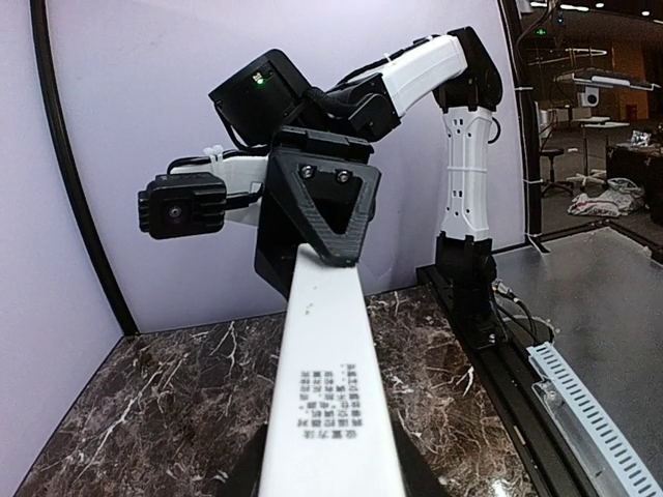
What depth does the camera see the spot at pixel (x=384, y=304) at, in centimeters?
Around 66.6 cm.
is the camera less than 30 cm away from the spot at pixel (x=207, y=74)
no
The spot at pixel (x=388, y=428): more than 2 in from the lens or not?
yes
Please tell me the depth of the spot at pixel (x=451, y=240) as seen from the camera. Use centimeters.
I'd say 50.0 cm.
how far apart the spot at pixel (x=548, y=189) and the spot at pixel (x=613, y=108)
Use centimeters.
170.5 cm
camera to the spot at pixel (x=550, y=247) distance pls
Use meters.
The spot at pixel (x=550, y=247) sits about 0.698 m away.
